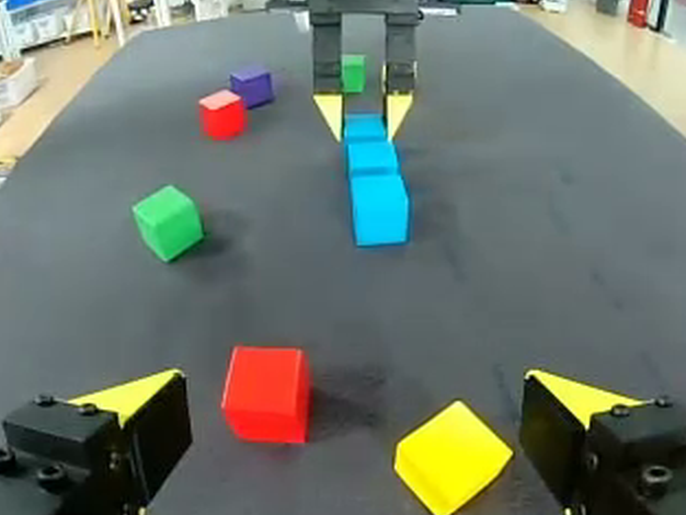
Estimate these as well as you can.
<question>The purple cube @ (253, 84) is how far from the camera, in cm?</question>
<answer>approx. 41.5 centimetres</answer>
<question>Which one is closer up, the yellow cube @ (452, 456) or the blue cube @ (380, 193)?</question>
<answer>the yellow cube</answer>
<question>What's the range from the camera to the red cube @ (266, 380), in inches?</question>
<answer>approx. 6.7 inches</answer>
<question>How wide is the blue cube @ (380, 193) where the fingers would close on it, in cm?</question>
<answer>approx. 3.1 centimetres</answer>
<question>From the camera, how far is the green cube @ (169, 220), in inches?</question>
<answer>approx. 9.9 inches</answer>
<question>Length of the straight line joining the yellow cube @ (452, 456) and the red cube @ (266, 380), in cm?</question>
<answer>approx. 7.6 centimetres</answer>
